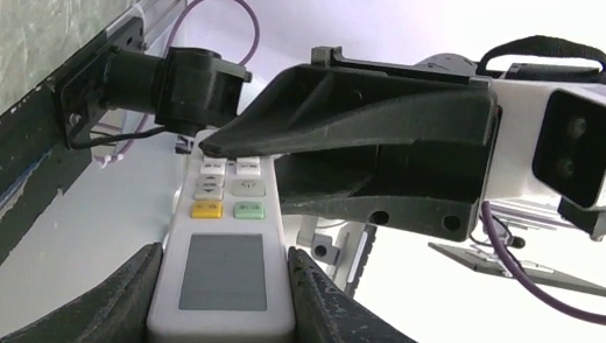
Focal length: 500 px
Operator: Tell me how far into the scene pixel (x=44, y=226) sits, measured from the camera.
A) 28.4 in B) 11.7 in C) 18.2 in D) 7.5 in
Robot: C
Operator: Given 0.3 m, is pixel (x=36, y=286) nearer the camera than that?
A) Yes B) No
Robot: B
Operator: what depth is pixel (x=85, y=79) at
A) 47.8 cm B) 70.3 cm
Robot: A
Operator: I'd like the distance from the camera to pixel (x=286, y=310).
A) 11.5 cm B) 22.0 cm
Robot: A
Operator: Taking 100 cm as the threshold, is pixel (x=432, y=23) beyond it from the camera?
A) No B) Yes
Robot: A
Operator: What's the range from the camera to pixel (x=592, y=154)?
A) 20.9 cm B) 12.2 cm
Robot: A
